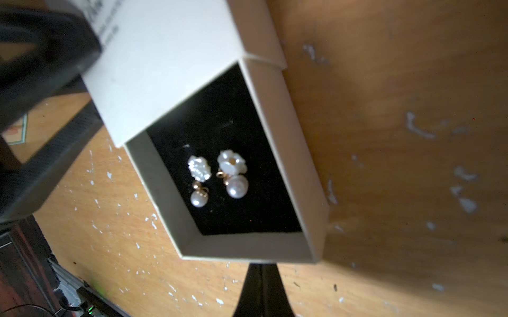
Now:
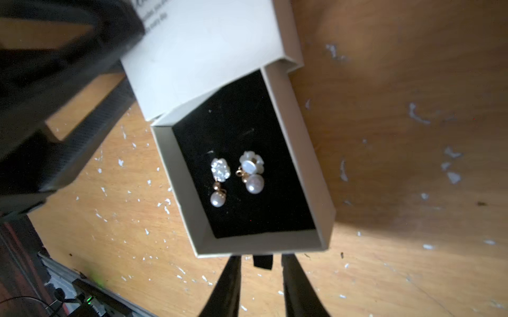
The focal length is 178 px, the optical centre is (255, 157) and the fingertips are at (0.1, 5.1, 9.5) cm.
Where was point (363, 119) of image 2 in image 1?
[352, 132]
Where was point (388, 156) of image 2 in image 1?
[383, 176]
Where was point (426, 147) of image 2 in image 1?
[430, 167]
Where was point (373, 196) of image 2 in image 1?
[368, 222]
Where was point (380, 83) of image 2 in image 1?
[370, 89]
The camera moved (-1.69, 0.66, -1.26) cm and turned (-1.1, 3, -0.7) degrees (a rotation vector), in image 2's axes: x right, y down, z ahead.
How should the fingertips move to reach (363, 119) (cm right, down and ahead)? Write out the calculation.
Match in image 1: (352, 132)
Lens distortion: small
With the camera's turn undone = (352, 132) rotated by (1.1, -3, 0.7) degrees = (341, 130)
Disparity in x = 341 - 363 = -22 px
Pixels from centre = 341 - 255 = 86 px
Depth = (focal length · move right - pixels from centre · move ahead) / disparity = (178 · (-1.69) - 86 · (-1.26)) / (-22) = (-300.82 - (-108.36)) / (-22) = -192.46 / (-22) = 8.7 cm
Right of the camera ≈ 5.3 cm
Down from the camera ≈ -1.7 cm
Offset = (right, down, depth) - fingertips = (5.3, -1.7, 8.7) - (0.1, 5.1, 9.5) = (5.2, -6.8, -0.8) cm
Between the fingers? no
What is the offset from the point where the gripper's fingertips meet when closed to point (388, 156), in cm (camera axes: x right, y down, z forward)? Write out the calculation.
Match in image 1: (383, 176)
Lens distortion: small
With the camera's turn undone = (383, 176) rotated by (1.1, -3, 0.7) degrees = (369, 173)
Disparity in x = 369 - 388 = -19 px
Pixels from centre = 369 - 255 = 114 px
Depth = (focal length · move right - pixels from centre · move ahead) / disparity = (178 · (-1.69) - 114 · (-1.26)) / (-19) = (-300.82 - (-143.64)) / (-19) = -157.18 / (-19) = 8.3 cm
Right of the camera = (x - centre x) · depth / focal length = (388 - 255) · 8.3 / 178 = 6.2 cm
Down from the camera = (y - centre y) · depth / focal length = (156 - 157) · 8.3 / 178 = 0.0 cm
Offset = (right, down, depth) - fingertips = (6.2, 0.0, 8.3) - (0.1, 5.1, 9.5) = (6.1, -5.1, -1.2) cm
Between the fingers? no
